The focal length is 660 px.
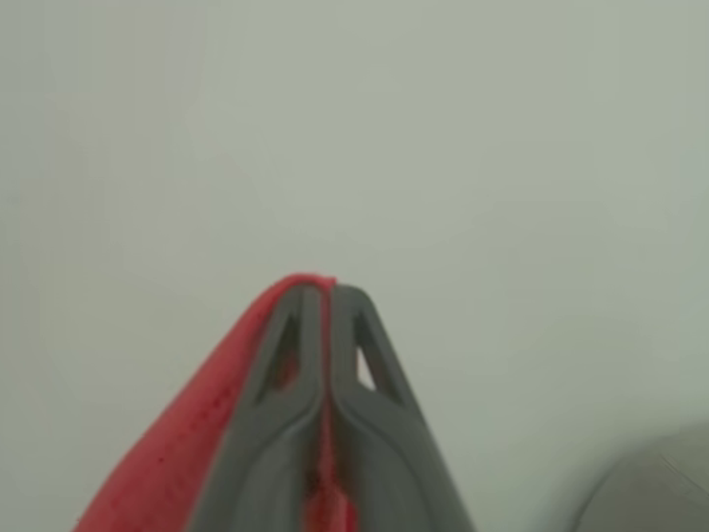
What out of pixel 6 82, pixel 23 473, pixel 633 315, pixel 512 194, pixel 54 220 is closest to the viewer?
pixel 6 82

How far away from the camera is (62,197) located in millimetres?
434

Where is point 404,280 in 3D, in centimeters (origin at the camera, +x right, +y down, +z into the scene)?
(4.2, 1.3, 55.7)

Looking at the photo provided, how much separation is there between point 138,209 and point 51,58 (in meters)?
0.114

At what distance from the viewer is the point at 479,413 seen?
0.643m

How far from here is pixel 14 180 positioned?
1.373 feet

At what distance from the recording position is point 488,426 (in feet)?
2.143

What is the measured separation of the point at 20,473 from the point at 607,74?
1.865ft

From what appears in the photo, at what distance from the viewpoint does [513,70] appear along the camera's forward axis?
526mm

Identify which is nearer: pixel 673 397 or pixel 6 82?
pixel 6 82

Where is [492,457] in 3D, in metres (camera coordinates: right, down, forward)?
(0.136, 0.189, 0.671)

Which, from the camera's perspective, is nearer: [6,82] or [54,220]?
[6,82]

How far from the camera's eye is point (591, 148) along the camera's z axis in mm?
580

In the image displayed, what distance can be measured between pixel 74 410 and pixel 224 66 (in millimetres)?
276

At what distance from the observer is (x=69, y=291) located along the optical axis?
0.457 metres

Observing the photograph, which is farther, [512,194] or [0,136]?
[512,194]

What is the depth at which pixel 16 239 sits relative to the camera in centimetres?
43.2

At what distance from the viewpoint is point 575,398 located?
0.681 metres

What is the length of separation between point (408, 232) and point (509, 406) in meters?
0.224

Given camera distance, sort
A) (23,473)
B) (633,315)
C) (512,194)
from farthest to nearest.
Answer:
(633,315), (512,194), (23,473)

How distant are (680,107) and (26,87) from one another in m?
0.545

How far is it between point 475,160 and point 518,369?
21.7 cm

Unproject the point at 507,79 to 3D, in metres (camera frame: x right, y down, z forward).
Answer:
(0.124, -0.151, 0.527)
